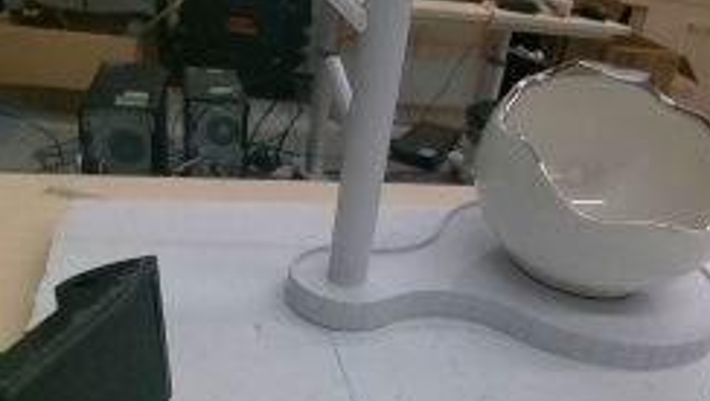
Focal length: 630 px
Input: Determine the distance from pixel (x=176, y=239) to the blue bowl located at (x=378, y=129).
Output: No blue bowl visible
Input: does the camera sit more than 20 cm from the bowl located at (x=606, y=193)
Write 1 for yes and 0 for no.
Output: 1
